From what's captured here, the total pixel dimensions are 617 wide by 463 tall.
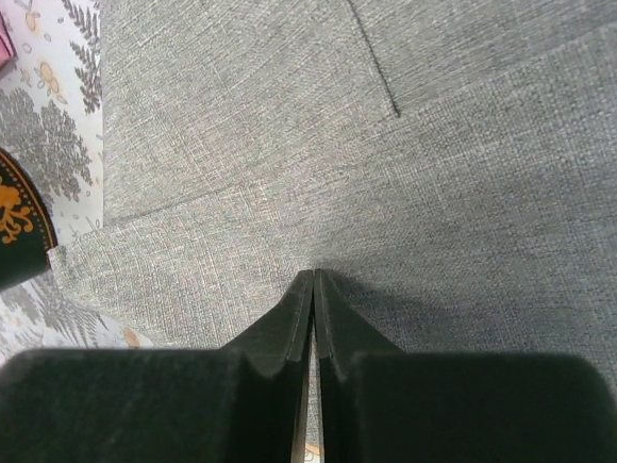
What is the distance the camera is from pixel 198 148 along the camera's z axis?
0.17m

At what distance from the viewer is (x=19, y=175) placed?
28.5 cm

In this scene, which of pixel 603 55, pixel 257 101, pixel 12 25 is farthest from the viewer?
pixel 12 25

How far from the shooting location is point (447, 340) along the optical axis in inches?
5.29

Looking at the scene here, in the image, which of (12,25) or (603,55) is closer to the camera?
(603,55)

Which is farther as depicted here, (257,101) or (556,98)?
(257,101)

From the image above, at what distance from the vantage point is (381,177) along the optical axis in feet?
0.41

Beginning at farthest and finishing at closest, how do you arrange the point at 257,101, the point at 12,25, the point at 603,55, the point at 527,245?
the point at 12,25, the point at 257,101, the point at 527,245, the point at 603,55

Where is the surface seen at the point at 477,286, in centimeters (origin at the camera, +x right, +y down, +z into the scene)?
(4.9, 1.6, 12.0)

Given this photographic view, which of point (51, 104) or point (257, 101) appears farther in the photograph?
point (51, 104)

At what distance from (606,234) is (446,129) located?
4.6 cm

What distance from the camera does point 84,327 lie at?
34.6cm

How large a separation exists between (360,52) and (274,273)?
8.8 centimetres

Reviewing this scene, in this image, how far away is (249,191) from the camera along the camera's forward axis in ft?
0.53

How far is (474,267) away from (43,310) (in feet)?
1.35

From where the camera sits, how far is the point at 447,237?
120mm

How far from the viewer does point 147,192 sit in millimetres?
201

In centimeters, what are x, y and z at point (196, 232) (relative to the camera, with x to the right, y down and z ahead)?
(-5.0, 0.0, 18.8)

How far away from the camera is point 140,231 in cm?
21.4

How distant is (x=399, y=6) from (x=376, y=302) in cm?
9.1

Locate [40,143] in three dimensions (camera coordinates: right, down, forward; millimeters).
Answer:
(-165, -54, 258)

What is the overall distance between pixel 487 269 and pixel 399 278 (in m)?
0.03

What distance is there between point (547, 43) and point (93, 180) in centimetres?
22.8
